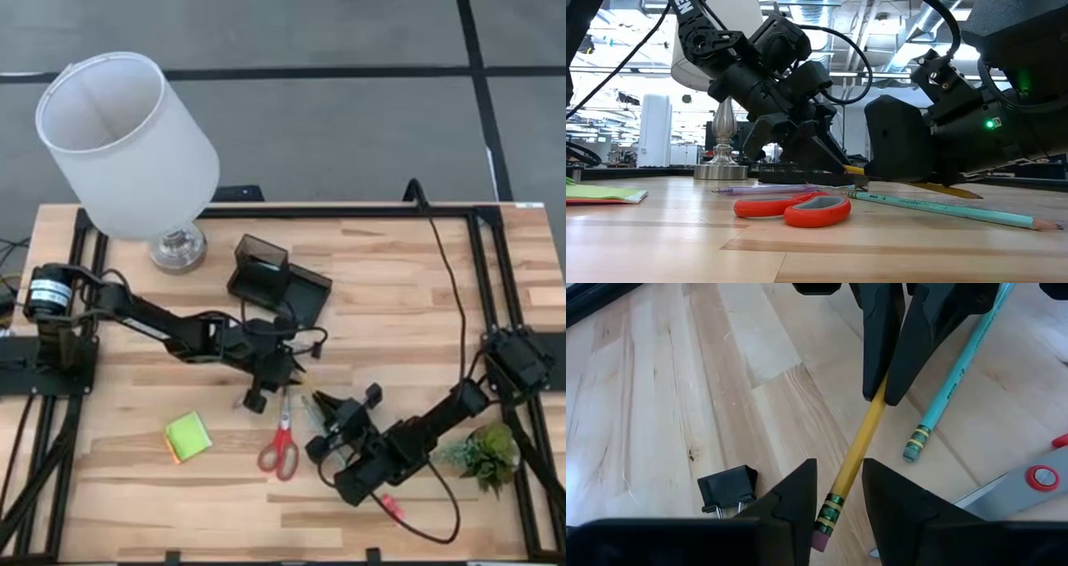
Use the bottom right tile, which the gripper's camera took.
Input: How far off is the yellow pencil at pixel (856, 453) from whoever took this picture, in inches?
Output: Approximately 4.2 in.
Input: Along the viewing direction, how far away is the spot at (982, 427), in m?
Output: Approximately 0.132 m.
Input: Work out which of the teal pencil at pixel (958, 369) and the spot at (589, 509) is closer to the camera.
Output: The teal pencil at pixel (958, 369).
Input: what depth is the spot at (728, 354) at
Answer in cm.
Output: Approximately 22.4 cm.
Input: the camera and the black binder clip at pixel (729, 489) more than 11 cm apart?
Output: Yes.
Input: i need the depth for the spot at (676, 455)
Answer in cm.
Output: Approximately 18.7 cm.
